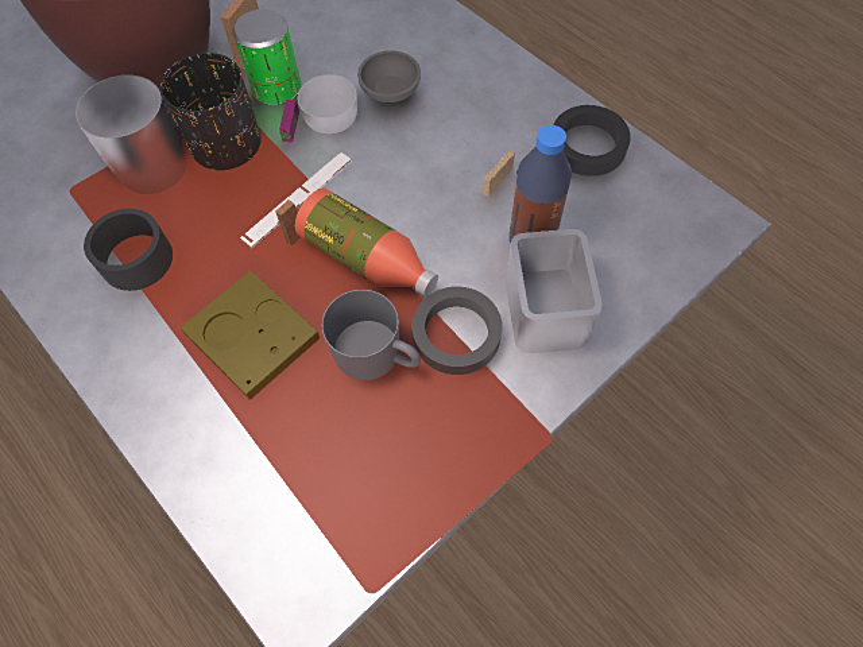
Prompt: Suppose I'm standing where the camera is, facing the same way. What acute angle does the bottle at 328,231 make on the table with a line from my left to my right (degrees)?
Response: 36°

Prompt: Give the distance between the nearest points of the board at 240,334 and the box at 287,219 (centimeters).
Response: 6.4 centimeters

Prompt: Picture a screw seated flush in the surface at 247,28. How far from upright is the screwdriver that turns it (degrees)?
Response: 0°

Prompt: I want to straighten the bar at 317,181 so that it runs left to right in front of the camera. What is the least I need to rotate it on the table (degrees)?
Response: 49°

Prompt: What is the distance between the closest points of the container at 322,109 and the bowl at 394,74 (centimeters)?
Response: 1.1 centimeters

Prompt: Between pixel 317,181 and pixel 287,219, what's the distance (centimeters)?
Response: 10.9 centimeters

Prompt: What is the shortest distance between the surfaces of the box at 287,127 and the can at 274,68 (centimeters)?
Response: 1.5 centimeters

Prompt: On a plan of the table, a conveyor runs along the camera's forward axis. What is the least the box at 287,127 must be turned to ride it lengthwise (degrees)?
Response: 7°

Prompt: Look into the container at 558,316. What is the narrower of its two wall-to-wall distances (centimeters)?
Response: 7.4 centimeters

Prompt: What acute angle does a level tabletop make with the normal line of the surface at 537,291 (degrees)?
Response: 90°

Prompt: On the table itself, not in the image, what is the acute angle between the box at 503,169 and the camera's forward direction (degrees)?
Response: 39°

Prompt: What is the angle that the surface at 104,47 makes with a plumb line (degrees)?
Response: 6°

